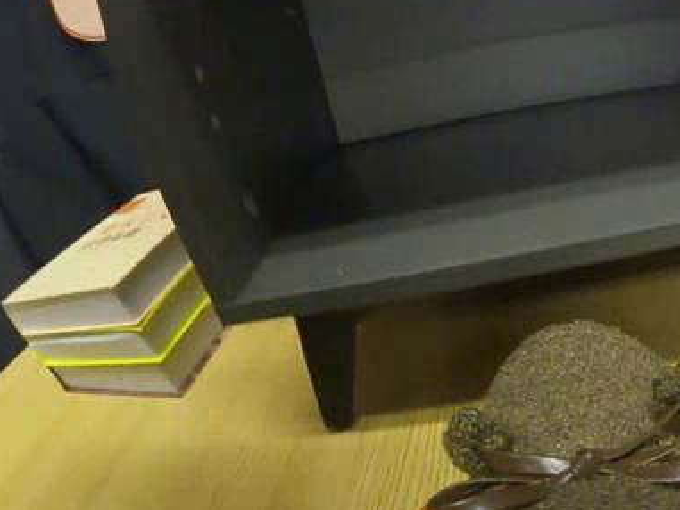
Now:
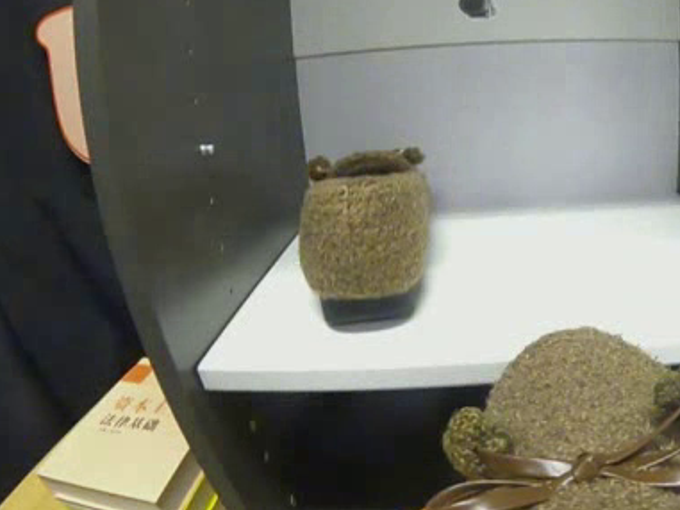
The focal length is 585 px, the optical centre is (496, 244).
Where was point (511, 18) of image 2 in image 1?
out of view
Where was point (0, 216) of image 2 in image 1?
[2, 119]
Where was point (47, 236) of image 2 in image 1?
[48, 125]
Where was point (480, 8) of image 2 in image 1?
out of view
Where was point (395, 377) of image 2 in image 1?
out of view
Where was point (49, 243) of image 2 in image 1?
[50, 132]
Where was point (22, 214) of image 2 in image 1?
[22, 111]
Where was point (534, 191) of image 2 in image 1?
out of view
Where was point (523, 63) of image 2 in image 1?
out of view
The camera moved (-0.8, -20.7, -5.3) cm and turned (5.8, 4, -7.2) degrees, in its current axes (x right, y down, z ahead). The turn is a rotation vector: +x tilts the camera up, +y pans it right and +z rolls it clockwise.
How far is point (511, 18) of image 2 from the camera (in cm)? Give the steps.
Same point in image 1: out of view, so can't triangulate
Depth by eye ≈ 45.8 cm
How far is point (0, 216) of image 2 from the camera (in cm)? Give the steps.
Same point in image 1: (2, 119)
Lens distortion: too large to triangulate
Depth by eye ≈ 66.6 cm
